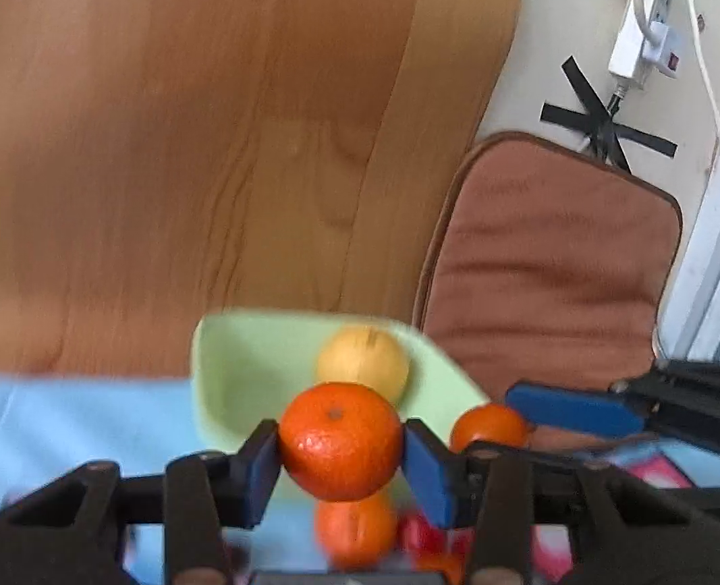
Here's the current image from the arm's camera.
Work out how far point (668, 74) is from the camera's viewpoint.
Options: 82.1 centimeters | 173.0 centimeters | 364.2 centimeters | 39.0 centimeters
39.0 centimeters
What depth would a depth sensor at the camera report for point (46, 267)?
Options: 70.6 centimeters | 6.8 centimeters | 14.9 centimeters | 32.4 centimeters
32.4 centimeters
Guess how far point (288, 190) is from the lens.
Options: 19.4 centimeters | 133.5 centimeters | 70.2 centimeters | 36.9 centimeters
36.9 centimeters
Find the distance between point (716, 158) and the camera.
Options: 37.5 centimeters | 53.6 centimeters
53.6 centimeters
